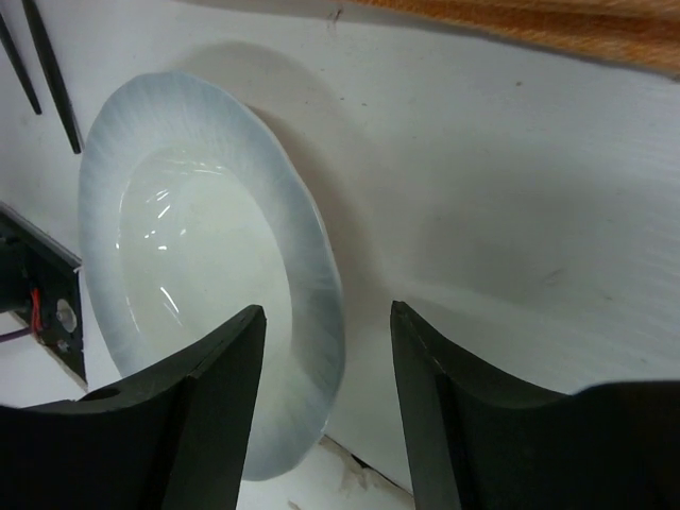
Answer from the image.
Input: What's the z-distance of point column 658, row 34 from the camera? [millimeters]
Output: Roughly 96 mm from the viewpoint.
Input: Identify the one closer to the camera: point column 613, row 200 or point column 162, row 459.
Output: Closer: point column 162, row 459
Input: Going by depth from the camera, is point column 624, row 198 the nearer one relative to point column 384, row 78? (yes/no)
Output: yes
